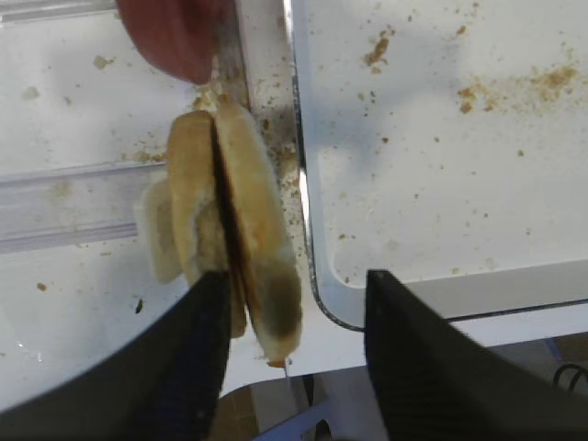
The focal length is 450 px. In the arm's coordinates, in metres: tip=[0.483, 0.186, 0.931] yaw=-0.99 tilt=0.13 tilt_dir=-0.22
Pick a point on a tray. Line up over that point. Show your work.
Tray: pixel (308, 239)
Going straight down, the gripper lands at: (296, 292)
Error right in the picture ≈ 0.014 m
Error up in the picture ≈ -0.017 m (measured in the arm's xy plane; from this camera angle, the point appears above the landing spot)
Picture right, in the arm's axes = (cos(yaw), sin(yaw)) = (cos(-0.99), sin(-0.99)) = (0.549, -0.836)
Picture up, in the arm's axes = (-sin(yaw), cos(yaw)) = (0.836, 0.549)
Move = error right × picture right + error up × picture up = 0.014 × (0.549, -0.836) + (-0.017) × (0.836, 0.549) = (-0.007, -0.021) m
New position = tip + move = (0.483, 0.186) + (-0.007, -0.021) = (0.476, 0.165) m
Length of the move = √((-0.007)² + (-0.021)²) = 0.022 m
Lined up to begin with (within 0.02 m)? 0.022 ≥ 0.02, so no
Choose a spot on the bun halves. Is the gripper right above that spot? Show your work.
Bun halves: pixel (256, 216)
Going straight down, the gripper lands at: (296, 292)
Error right in the picture ≈ -0.010 m
Error up in the picture ≈ 0.022 m
Picture right, in the arm's axes = (cos(yaw), sin(yaw)) = (cos(-0.99), sin(-0.99)) = (0.549, -0.836)
Picture up, in the arm's axes = (-sin(yaw), cos(yaw)) = (0.836, 0.549)
Move = error right × picture right + error up × picture up = -0.010 × (0.549, -0.836) + 0.022 × (0.836, 0.549) = (0.013, 0.020) m
New position = tip + move = (0.483, 0.186) + (0.013, 0.020) = (0.496, 0.206) m
Length of the move = √(0.013² + 0.020²) = 0.024 m
Lined up (within 0.02 m)? 0.024 ≥ 0.02, so no
